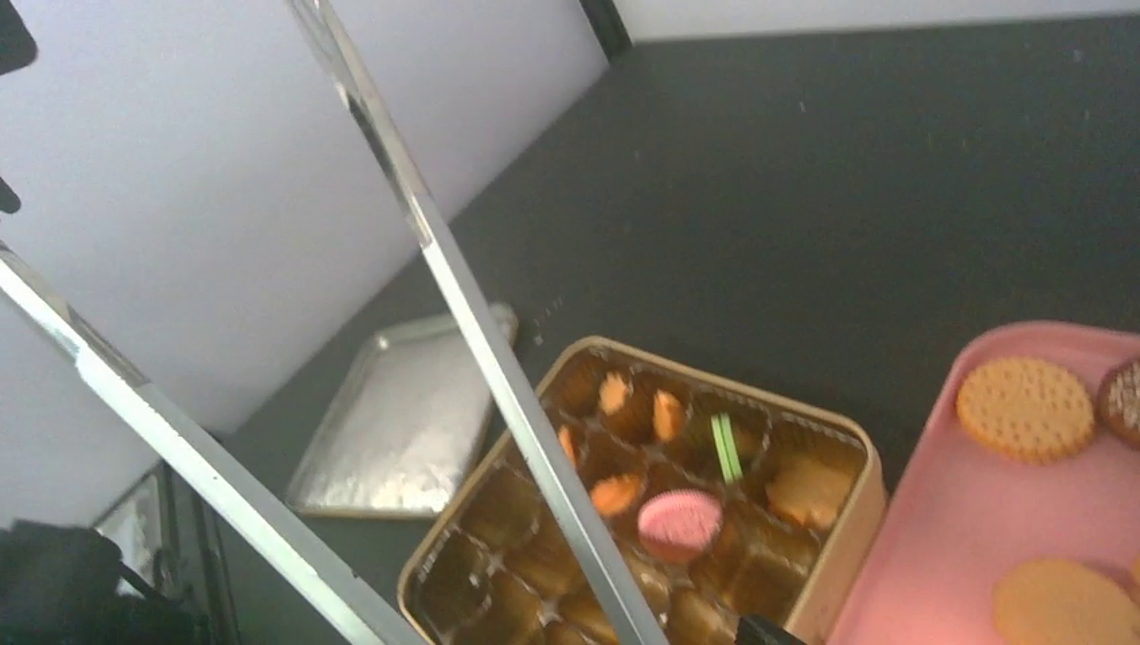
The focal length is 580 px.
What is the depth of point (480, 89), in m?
0.725
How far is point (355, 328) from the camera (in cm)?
63.3
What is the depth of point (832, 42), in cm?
52.7
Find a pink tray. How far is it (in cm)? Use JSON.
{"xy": [987, 511], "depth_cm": 24.1}
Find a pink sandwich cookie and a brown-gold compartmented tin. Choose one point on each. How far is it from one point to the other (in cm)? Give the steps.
Pink sandwich cookie: pixel (678, 518), depth: about 26.6 cm
Brown-gold compartmented tin: pixel (492, 581), depth: about 28.8 cm
Difference across the image: about 9.6 cm
Depth difference = 28.8 - 26.6 = 2.2 cm
Distance = sqrt(difference across the image^2 + depth difference^2) = sqrt(9.6^2 + 2.2^2) = 9.8 cm
